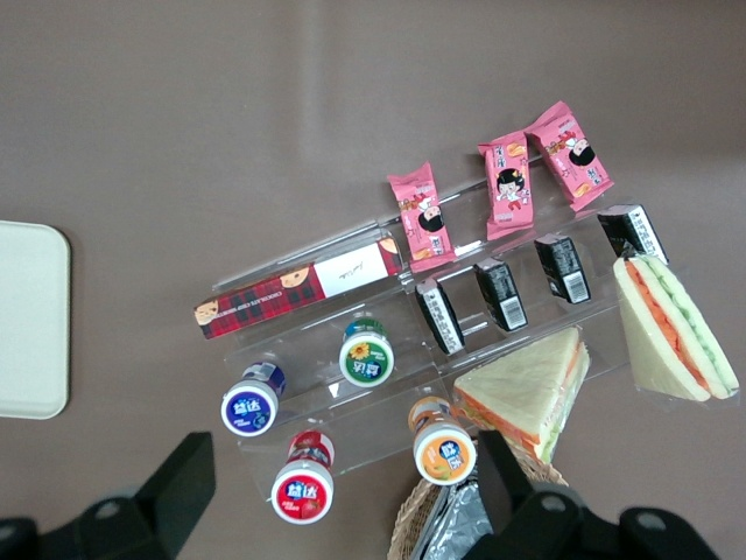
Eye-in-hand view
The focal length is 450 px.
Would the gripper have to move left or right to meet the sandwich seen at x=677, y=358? right
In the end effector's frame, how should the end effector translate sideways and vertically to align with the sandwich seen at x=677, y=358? right 27.8 cm, down 4.8 cm
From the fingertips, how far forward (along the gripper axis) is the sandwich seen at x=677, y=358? around 24.3 cm
